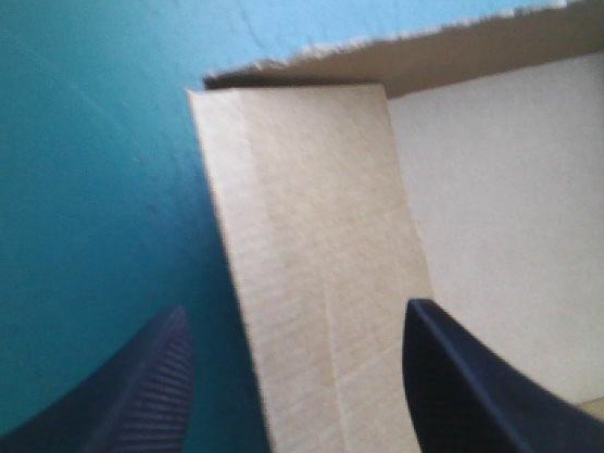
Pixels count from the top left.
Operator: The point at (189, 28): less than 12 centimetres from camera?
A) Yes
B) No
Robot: B) No
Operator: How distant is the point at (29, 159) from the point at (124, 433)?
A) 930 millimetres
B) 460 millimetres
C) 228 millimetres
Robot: C) 228 millimetres
